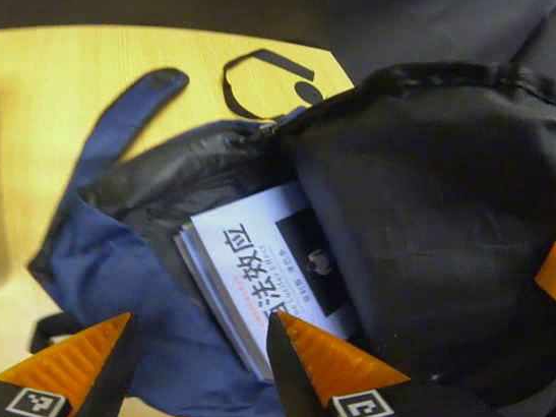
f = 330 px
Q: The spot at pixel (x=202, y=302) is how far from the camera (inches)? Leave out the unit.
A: 9.8
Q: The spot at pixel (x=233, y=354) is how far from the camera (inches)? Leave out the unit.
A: 9.7
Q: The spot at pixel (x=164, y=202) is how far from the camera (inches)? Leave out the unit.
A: 10.3
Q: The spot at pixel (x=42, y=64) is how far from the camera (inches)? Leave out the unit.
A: 11.2
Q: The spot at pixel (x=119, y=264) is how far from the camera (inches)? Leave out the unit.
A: 8.9
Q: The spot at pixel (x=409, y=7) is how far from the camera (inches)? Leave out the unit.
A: 17.0
